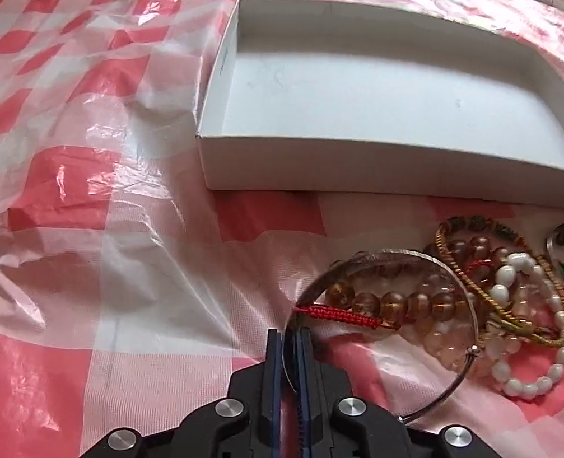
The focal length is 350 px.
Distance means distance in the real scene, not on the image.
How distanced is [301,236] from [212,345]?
2.42 inches

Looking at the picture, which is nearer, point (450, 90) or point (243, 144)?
point (243, 144)

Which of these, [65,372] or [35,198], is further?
[35,198]

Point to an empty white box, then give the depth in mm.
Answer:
(396, 167), 151 mm

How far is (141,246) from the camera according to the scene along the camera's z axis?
143mm

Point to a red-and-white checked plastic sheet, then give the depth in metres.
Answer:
(32, 223), 0.130 metres

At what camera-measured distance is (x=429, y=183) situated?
158 millimetres

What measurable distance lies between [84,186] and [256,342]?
0.111 metres

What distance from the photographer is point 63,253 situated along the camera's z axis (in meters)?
0.129

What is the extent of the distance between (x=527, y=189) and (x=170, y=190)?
191mm

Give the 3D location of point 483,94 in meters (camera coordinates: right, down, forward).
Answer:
(0.163, -0.113, 0.232)

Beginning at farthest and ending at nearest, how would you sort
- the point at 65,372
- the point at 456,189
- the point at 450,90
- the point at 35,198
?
the point at 450,90 → the point at 456,189 → the point at 35,198 → the point at 65,372

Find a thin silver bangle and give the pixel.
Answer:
(463, 291)

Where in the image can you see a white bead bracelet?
(542, 325)

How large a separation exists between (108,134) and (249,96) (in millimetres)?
93

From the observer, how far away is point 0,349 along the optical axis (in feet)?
0.331

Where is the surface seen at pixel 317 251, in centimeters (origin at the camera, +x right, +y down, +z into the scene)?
(1.5, 1.0, 15.0)

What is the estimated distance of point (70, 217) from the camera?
0.449 ft

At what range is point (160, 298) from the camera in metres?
0.135

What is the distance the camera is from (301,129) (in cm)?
19.5

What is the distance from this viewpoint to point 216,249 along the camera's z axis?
151 millimetres
